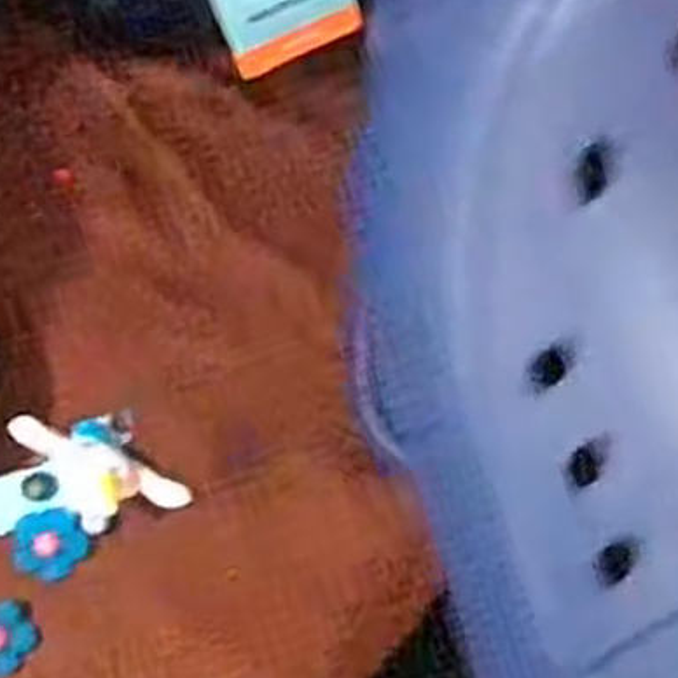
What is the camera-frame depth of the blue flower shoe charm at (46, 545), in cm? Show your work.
Opposite edges: (10, 544), (92, 544)
Physical span across the view ≈ 2.9 cm
Span in pixels = 92 - 10 = 82 px
Focal length ≈ 1320 px
Depth = focal length × physical span / span in pixels = 1320 × 2.9 / 82 = 46.7 cm
